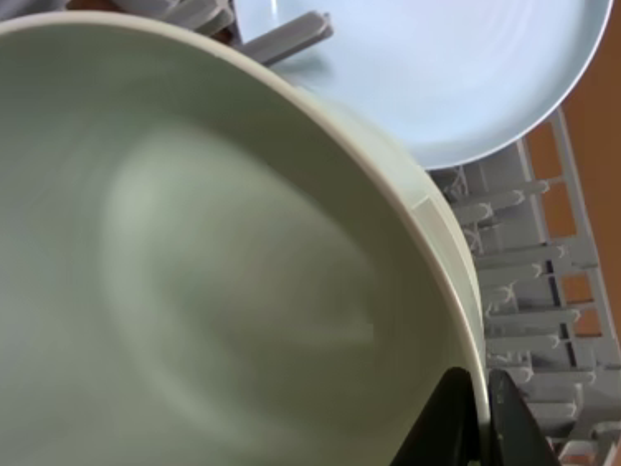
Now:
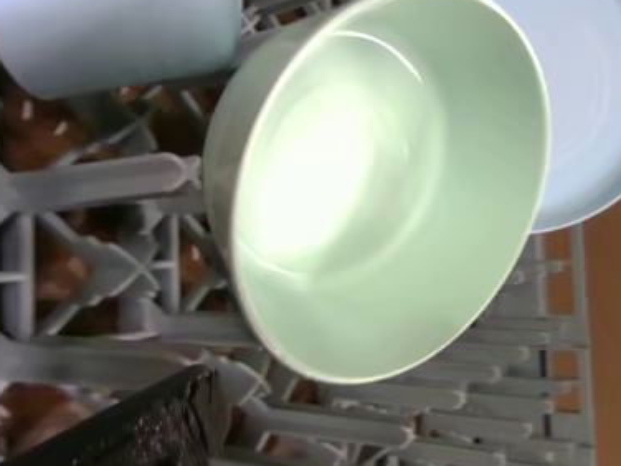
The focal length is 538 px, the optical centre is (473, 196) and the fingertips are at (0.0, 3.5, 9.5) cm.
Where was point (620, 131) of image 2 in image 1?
[557, 17]
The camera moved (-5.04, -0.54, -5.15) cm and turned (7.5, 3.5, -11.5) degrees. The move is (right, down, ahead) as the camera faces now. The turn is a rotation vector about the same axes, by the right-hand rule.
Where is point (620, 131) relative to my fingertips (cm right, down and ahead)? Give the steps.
Match in image 1: (557, 17)
Lens distortion: small
Without the rotation = (557, 17) rotated by (-7.5, -3.5, 11.5) degrees = (547, 109)
Parallax in x = 547 - 620 = -73 px
Pixels from centre = 547 - 473 = 74 px
Depth = (focal length * move right - pixels from centre * move ahead) / parallax = (538 * (-5.04) - 74 * (-5.15)) / (-73) = (-2711.52 - (-381.1)) / (-73) = -2330.42 / (-73) = 31.9 cm
Right of the camera = (x - centre x) * depth / focal length = (620 - 473) * 31.9 / 538 = 8.7 cm
Down from the camera = (y - centre y) * depth / focal length = (131 - 196) * 31.9 / 538 = -3.9 cm
From the fingertips = (right, down, depth) - fingertips = (8.7, -3.9, 31.9) - (0.0, 3.5, 9.5) = (8.7, -7.4, 22.4) cm
Would closing now pinch that exact spot? no
